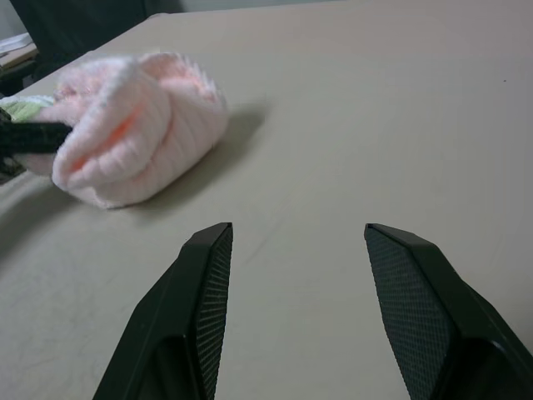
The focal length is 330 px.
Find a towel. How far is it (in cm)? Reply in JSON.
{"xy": [136, 125], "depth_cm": 24.2}
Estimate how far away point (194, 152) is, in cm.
28.6
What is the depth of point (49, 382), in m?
0.189
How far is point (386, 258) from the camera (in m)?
0.087
